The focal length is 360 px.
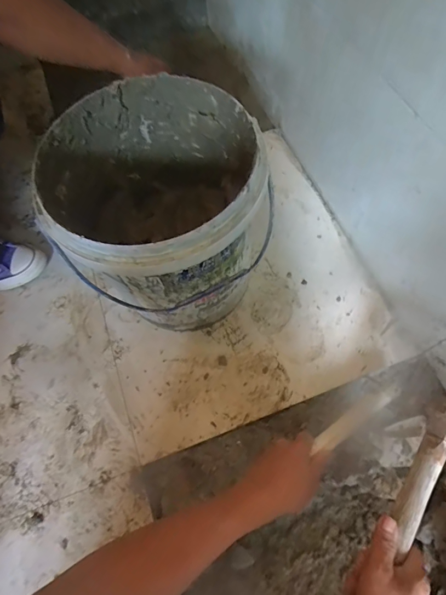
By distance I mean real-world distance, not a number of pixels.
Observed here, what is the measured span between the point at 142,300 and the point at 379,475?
462 millimetres

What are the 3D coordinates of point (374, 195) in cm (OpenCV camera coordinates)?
(25.0, -16.9, 59.2)

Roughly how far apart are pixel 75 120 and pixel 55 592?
0.53m

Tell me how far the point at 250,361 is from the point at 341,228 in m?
0.34

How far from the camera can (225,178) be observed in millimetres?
589

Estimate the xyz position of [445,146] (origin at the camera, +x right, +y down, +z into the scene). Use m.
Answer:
(0.257, -0.174, 0.414)

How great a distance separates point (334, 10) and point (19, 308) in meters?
0.74

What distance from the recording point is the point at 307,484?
457 millimetres

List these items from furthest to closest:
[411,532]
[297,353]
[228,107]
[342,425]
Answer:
[297,353], [342,425], [228,107], [411,532]

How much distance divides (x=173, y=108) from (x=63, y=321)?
43.3 centimetres

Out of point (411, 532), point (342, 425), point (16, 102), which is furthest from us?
point (16, 102)

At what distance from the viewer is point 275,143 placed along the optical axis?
83.8 centimetres

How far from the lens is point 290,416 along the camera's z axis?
0.61 m

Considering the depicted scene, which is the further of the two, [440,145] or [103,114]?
[103,114]

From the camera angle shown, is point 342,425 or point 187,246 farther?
point 342,425

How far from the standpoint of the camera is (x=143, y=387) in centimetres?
62.6

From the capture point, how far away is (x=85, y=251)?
0.41m

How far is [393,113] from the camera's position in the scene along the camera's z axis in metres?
0.47

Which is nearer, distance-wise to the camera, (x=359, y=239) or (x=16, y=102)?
(x=359, y=239)

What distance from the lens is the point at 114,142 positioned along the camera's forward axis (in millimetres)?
554

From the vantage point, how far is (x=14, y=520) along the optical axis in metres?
0.55

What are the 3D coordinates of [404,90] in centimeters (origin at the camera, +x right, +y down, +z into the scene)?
(22.3, -25.4, 44.1)

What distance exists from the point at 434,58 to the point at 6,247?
0.75 metres
